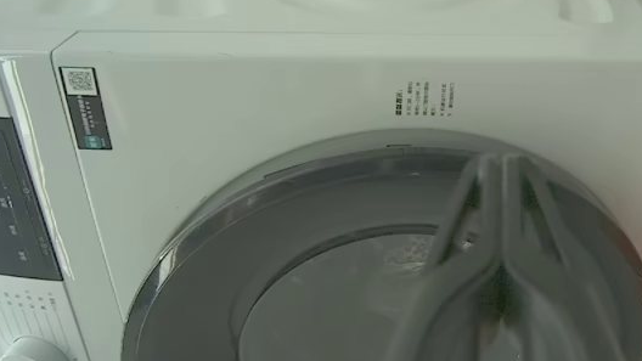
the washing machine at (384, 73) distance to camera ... 400 millimetres.
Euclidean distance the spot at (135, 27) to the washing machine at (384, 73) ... 166 millimetres.
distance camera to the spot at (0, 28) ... 438 millimetres.
